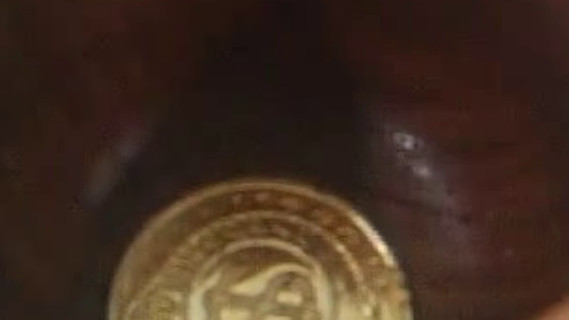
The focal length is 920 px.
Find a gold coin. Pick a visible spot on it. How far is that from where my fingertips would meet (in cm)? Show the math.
Where the fingertips would meet: pixel (271, 309), depth ≈ 12.0 cm
Gold coin: pixel (259, 292), depth ≈ 11.4 cm
Ahead = object depth - fingertip depth = 11.4 - 12.0 = -0.6 cm
Right of the fingertips ≈ -0.2 cm
Down from the fingertips ≈ -0.4 cm
Straight-line distance = √(ahead² + right² + down²) = √((-0.6)² + (-0.2)² + (-0.4)²) = 0.7 cm
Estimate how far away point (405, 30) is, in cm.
11.4
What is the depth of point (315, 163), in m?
0.124
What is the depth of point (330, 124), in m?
0.123
